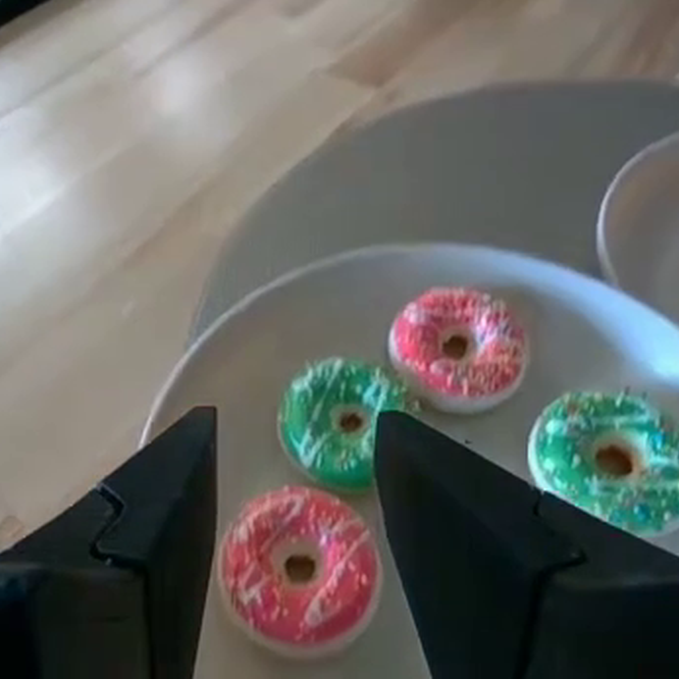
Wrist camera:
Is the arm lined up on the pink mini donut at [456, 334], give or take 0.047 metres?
no
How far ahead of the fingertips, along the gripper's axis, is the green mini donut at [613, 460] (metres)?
~0.088 metres
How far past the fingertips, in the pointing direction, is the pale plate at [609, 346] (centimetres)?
~12.2 centimetres
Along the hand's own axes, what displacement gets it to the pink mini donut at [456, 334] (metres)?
right by 0.068 metres; down by 0.028 metres; forward by 0.132 metres
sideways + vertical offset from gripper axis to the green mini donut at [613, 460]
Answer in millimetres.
right by 111 millimetres; down by 57 millimetres
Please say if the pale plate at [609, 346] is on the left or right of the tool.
right
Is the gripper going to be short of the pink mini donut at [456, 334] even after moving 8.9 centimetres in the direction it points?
yes
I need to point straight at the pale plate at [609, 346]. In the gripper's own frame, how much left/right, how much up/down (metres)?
right by 0.122 metres; down by 0.029 metres
